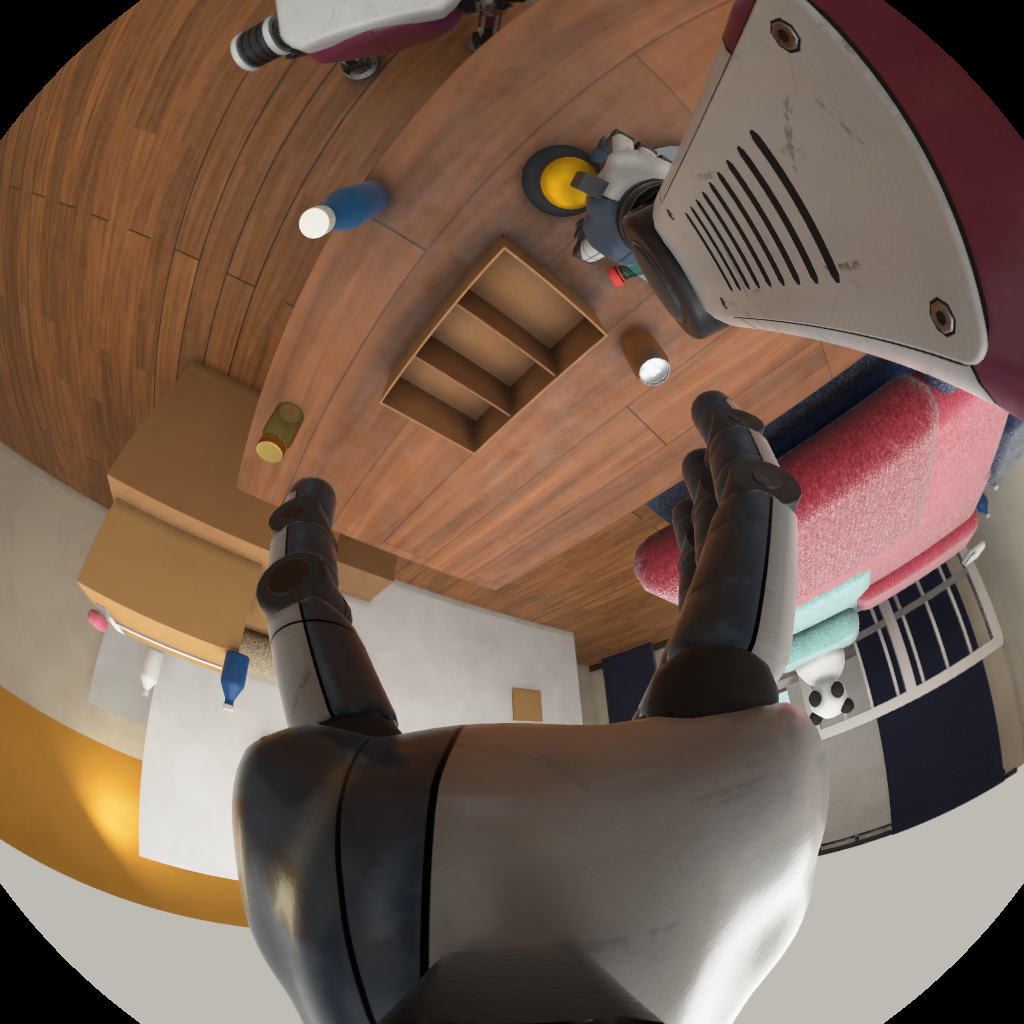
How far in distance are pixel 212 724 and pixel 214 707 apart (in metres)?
0.09

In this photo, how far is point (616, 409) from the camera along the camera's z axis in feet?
1.81

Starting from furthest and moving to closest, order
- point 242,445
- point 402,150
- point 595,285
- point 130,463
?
point 242,445 → point 130,463 → point 595,285 → point 402,150

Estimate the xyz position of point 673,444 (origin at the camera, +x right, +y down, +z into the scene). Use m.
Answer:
(0.279, -0.117, 0.612)

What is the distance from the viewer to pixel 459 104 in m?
0.22

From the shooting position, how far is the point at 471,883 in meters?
0.02

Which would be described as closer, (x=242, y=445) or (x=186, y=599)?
(x=186, y=599)

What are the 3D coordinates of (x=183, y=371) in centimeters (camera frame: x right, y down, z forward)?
(-136.0, -58.2, 108.7)

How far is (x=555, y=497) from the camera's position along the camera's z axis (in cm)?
71.6

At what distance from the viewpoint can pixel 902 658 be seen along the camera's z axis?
1414 mm

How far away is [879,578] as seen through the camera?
3.770 ft

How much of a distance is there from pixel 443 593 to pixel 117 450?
7.910 ft

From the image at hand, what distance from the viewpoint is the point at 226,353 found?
107.7cm

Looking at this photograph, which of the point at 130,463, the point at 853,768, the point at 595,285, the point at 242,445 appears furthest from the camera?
the point at 853,768

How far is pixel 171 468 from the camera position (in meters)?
0.87

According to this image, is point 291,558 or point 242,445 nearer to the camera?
point 291,558

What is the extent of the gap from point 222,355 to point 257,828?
1.64 meters

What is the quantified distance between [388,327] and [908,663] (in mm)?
3145

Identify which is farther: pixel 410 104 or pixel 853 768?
pixel 853 768

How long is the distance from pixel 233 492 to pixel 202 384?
501mm

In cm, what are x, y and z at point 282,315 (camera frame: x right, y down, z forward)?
(-77.9, -66.7, 101.2)

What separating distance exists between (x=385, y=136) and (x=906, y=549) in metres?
2.27

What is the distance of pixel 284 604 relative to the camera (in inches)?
3.13
